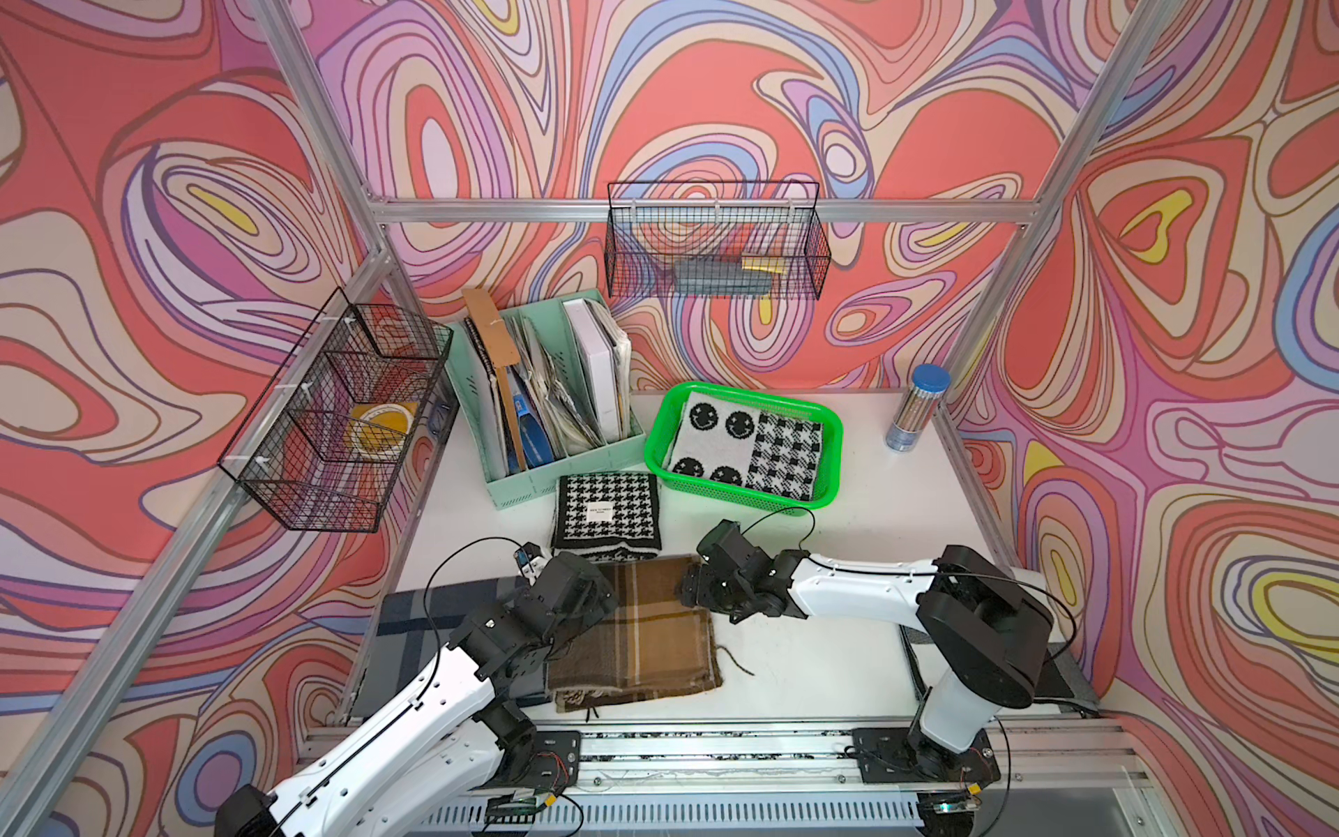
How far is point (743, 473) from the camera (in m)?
1.016
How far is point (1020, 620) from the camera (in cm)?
48.5
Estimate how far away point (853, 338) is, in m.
1.152
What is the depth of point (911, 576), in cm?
51.4
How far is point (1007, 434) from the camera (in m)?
1.010
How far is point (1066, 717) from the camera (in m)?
0.821
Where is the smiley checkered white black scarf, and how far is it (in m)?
(724, 441), 1.080 m
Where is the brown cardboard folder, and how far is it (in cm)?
(505, 356), 81.4 cm
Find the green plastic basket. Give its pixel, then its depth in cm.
(764, 448), 105.7 cm
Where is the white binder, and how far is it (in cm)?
(595, 339), 95.3 cm
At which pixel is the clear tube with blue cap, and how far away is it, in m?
(929, 382), 0.981 m
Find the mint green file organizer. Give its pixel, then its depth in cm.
(547, 389), 92.8 cm
